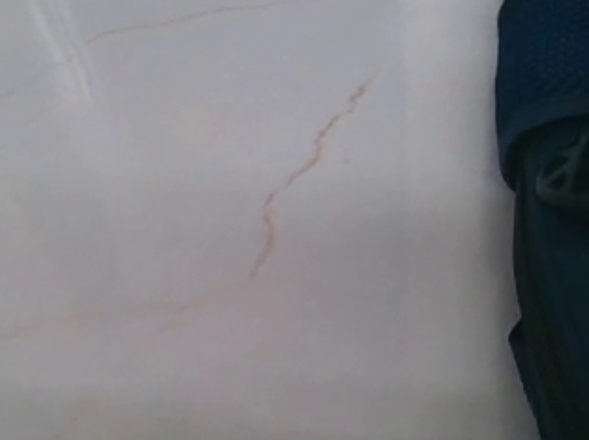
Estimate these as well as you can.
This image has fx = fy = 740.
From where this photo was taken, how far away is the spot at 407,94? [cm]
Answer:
roughly 27.1 cm
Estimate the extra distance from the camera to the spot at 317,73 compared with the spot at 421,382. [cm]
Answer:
roughly 9.3 cm
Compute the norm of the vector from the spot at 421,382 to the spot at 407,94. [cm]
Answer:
roughly 11.7 cm
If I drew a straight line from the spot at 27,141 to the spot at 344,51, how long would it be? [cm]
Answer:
roughly 12.8 cm
